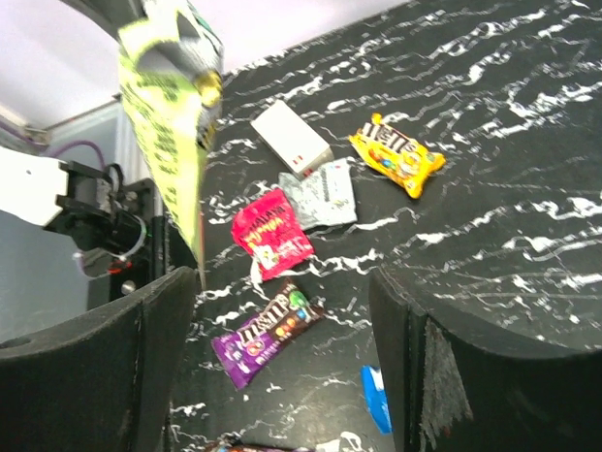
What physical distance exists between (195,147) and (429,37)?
0.531m

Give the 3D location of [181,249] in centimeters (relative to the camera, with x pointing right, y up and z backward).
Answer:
(-16.6, -3.3, -53.3)

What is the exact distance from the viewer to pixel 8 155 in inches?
15.52

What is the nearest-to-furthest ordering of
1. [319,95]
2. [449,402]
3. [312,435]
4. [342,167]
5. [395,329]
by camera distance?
[449,402] < [395,329] < [312,435] < [342,167] < [319,95]

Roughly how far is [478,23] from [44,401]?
0.633 meters

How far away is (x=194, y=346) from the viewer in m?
0.469

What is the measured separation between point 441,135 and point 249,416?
40.5 cm

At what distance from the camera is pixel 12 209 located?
401 millimetres

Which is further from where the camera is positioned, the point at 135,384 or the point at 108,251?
the point at 108,251

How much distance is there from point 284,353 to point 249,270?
0.375 feet

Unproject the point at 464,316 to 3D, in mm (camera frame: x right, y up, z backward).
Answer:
(40, -22, -92)

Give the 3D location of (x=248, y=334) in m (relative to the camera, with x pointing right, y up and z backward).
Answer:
(-0.059, -0.122, -0.431)

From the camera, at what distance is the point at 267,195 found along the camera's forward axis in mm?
504

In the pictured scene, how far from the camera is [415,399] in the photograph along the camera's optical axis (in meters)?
0.095

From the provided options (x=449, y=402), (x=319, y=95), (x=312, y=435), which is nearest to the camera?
(x=449, y=402)

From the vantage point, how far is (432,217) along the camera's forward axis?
441 millimetres

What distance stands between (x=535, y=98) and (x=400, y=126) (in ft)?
0.531

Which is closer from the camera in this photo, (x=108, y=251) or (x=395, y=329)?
(x=395, y=329)

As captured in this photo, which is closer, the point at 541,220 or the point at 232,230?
the point at 541,220

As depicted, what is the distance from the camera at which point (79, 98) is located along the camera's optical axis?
700 millimetres

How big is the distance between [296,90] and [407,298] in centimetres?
53.1

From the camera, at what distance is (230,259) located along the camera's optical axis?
0.502 meters

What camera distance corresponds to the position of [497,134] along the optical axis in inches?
18.00
